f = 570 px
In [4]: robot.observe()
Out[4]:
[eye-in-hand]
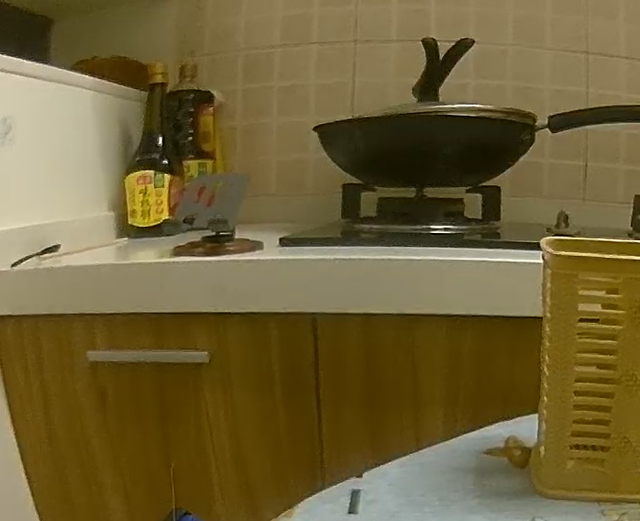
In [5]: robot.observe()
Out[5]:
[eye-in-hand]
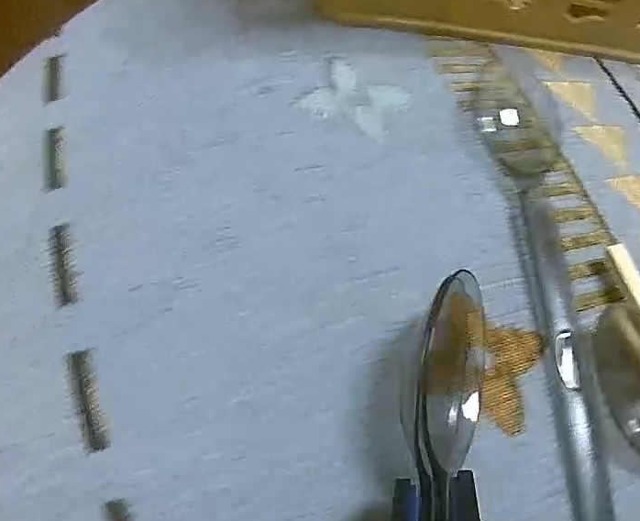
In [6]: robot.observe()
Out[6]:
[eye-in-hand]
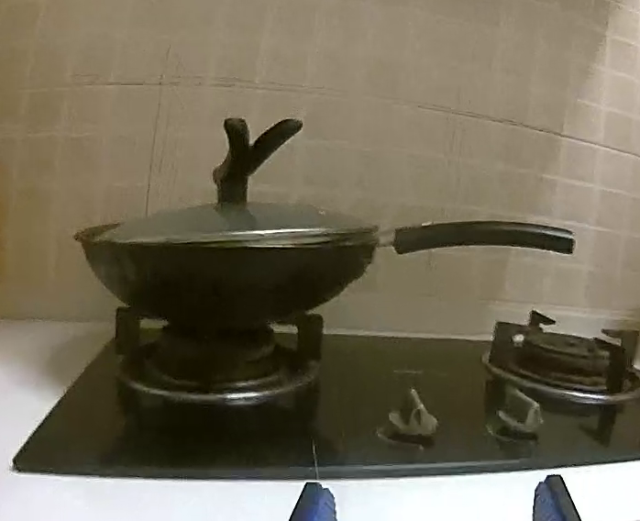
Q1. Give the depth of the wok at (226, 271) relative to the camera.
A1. 460 millimeters

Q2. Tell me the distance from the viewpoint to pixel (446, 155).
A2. 874 millimeters

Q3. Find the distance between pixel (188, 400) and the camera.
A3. 487 millimeters

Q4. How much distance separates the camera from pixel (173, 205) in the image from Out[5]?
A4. 162 millimeters

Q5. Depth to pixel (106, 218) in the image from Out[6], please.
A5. 813 millimeters

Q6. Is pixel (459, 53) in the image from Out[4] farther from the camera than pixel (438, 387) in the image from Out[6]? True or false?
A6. True

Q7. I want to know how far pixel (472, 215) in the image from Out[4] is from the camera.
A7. 793 millimeters

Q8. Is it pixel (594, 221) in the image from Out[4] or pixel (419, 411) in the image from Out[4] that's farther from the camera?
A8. Pixel (594, 221) in the image from Out[4]

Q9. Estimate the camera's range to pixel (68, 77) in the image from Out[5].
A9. 187 millimeters

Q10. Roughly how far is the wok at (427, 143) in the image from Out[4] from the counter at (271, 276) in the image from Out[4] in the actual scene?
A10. 283 millimeters

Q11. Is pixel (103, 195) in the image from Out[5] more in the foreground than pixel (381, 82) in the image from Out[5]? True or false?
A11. True

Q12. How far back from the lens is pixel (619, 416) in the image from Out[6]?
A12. 502 millimeters

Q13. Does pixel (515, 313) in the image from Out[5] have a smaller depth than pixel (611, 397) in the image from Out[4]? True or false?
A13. True

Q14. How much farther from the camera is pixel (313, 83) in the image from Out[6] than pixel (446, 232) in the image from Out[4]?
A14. 167 millimeters

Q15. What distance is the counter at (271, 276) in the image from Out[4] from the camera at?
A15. 502 millimeters

